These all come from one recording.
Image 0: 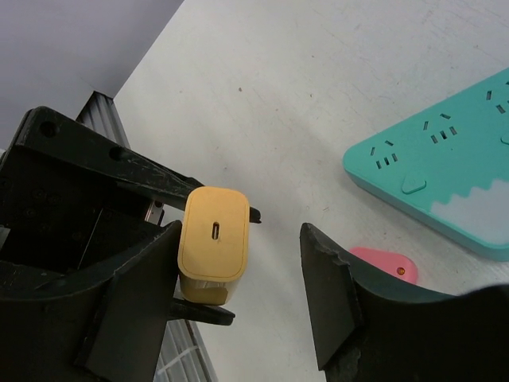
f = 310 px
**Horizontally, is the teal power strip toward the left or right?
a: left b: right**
b

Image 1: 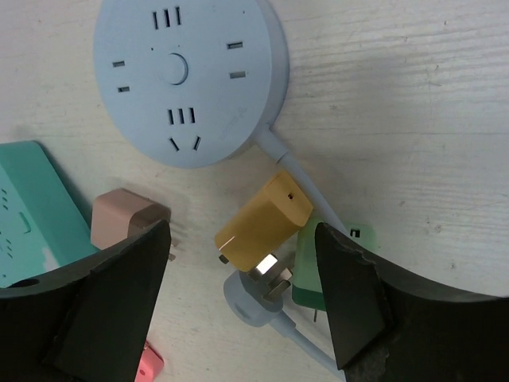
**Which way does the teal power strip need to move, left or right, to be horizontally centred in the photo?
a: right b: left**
a

